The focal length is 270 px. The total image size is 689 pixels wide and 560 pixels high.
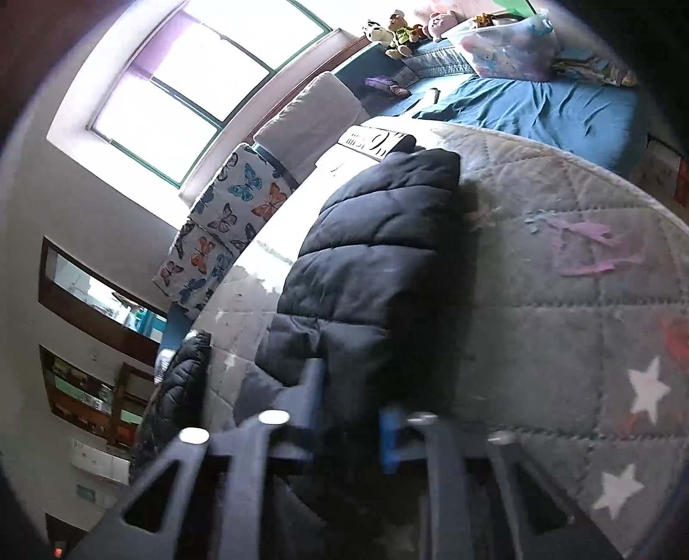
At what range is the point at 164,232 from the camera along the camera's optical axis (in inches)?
70.21

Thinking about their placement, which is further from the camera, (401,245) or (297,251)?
(297,251)

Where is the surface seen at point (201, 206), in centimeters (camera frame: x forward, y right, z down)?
(159.0, -102.6, -65.6)

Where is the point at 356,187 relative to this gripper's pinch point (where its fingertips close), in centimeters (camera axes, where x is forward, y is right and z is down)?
(4.2, 0.7, -11.3)

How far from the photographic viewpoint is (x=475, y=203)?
0.469 ft

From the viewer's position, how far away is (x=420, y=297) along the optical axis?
0.109m

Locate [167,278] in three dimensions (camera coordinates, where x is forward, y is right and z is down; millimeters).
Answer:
(1779, -1440, -159)

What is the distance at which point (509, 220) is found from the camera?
12.3 centimetres

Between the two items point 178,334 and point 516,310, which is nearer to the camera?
point 516,310

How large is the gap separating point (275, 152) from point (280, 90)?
1006 mm

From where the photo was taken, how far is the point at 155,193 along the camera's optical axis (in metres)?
1.815

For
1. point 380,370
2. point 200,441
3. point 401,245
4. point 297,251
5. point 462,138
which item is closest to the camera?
point 200,441

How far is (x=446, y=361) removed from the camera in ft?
0.379

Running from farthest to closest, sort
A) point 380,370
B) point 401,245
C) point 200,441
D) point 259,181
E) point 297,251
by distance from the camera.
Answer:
point 259,181, point 297,251, point 401,245, point 380,370, point 200,441

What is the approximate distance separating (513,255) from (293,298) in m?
0.127

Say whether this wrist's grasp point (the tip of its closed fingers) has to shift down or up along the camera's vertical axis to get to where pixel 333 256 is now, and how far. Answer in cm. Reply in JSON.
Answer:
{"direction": "up", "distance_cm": 5.9}

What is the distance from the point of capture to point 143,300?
2.037 metres

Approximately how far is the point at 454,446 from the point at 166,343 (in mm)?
2053

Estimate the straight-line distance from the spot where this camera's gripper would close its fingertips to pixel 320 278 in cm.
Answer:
5.0

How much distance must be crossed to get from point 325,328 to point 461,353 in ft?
0.213

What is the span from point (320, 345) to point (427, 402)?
0.187ft

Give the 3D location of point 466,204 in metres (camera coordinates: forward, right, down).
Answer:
(0.148, 0.077, -0.060)

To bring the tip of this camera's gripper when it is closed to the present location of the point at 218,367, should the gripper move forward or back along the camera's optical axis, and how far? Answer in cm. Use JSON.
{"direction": "forward", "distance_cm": 17.3}

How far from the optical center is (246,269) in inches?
15.24

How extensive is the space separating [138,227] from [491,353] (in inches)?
97.53

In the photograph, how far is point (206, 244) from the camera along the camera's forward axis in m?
1.717

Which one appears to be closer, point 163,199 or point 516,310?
point 516,310
